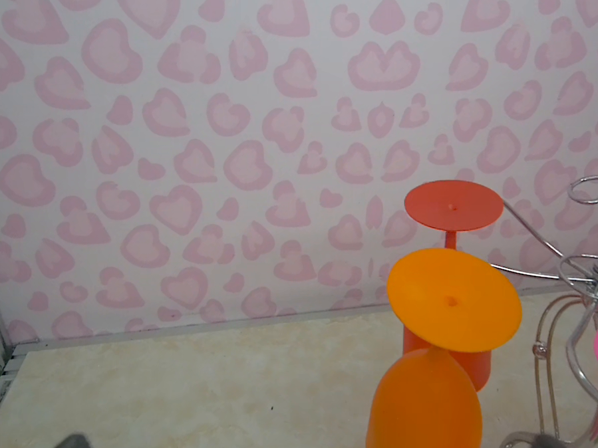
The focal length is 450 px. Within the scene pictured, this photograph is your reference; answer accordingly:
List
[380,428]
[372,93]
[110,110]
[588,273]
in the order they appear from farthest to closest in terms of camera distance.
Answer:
[372,93] > [110,110] > [380,428] > [588,273]

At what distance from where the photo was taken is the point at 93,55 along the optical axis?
1.811 ft

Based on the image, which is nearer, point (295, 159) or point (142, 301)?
point (295, 159)

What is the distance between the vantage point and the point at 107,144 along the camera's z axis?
0.603 m

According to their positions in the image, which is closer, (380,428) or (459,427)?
(459,427)

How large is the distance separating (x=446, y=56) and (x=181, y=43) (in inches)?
14.15

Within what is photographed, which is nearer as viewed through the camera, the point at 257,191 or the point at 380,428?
the point at 380,428

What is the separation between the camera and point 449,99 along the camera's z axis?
646 mm

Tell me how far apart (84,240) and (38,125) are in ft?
0.543

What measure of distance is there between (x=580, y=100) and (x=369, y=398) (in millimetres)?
524

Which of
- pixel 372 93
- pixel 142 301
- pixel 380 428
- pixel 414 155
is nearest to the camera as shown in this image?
pixel 380 428

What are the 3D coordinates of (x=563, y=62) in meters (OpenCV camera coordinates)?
(0.389, -0.222, 0.643)

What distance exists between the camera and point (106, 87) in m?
0.571

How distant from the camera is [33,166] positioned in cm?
60.2

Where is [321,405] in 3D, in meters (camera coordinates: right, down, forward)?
(0.030, 0.224, 0.601)

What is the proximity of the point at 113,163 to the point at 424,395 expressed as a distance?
49.7 centimetres

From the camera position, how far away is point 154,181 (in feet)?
2.085

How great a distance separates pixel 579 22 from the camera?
0.619 m

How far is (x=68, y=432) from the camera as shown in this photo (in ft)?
1.874

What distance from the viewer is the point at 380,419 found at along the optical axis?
33.3 cm

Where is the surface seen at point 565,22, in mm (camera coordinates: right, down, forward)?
(378, -267, 617)

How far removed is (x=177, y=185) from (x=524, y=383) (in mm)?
554

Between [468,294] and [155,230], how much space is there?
514mm
